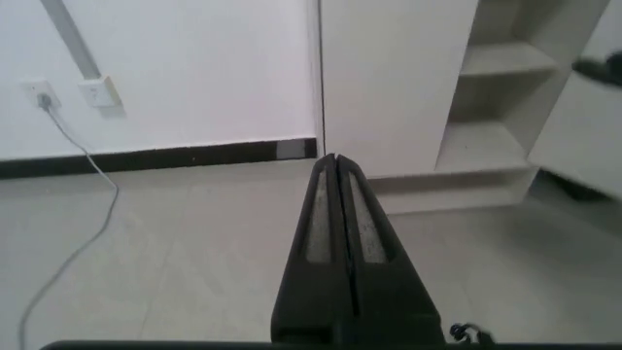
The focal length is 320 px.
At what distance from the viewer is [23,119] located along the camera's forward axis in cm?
72.0

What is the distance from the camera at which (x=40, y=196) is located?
0.763 metres

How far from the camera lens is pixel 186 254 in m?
0.624

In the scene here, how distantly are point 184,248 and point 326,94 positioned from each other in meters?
0.412

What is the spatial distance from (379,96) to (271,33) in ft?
0.929

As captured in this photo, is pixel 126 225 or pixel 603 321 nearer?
pixel 603 321

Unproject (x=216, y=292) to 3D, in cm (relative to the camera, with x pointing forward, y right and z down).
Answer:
(56.3, -16.0, 20.2)

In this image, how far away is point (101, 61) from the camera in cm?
64.8

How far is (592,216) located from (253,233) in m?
0.703

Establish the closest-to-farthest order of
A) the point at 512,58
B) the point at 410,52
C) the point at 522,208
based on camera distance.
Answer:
the point at 410,52
the point at 512,58
the point at 522,208

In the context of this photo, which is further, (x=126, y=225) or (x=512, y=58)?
(x=126, y=225)

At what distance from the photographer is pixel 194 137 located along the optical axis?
30.05 inches

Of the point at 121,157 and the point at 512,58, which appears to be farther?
the point at 121,157

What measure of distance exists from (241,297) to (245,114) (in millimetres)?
400

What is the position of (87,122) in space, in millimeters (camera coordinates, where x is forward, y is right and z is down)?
(729, -501, -127)

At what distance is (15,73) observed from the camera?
2.156 feet

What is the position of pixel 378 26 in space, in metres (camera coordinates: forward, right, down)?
(0.415, 0.095, -0.199)

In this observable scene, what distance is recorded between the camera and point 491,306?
521 mm

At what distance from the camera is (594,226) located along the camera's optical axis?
2.065 ft

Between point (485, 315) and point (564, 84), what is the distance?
1.265 feet

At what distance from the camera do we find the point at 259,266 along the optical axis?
596mm

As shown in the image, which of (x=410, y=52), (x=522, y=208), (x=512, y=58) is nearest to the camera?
(x=410, y=52)

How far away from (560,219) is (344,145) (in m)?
0.493
